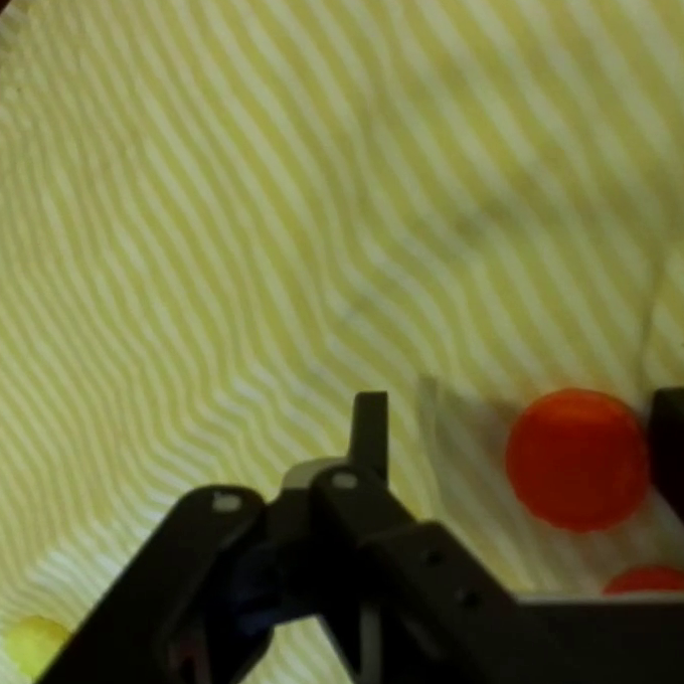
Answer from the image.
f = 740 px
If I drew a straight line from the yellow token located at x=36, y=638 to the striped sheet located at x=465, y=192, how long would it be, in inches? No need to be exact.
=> about 9 in
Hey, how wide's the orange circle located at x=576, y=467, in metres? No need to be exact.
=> about 0.03 m
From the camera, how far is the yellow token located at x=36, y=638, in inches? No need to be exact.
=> about 11 in
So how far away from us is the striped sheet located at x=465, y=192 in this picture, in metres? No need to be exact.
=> about 0.16 m
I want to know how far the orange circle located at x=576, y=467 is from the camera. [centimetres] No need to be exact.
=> about 16 cm
